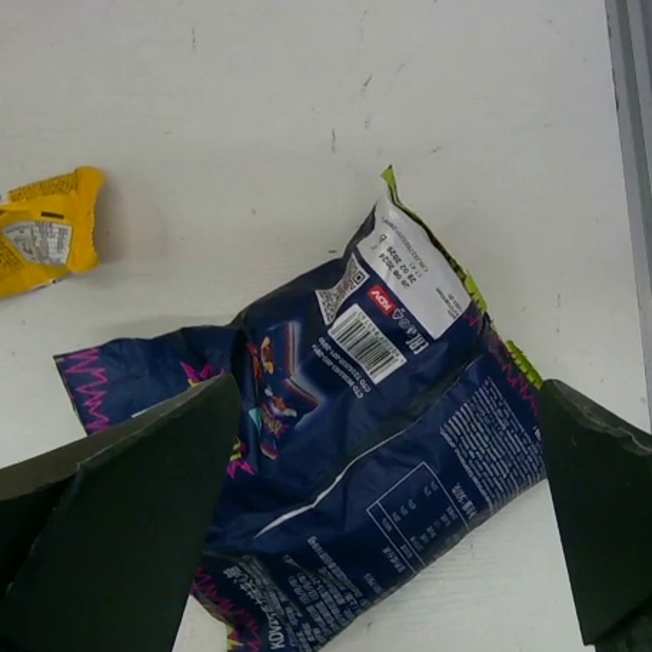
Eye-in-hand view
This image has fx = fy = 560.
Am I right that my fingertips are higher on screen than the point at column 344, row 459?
yes
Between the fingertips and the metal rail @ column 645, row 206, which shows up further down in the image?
the fingertips
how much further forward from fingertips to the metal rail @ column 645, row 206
approx. 21.8 centimeters
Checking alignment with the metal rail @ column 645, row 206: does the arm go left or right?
right
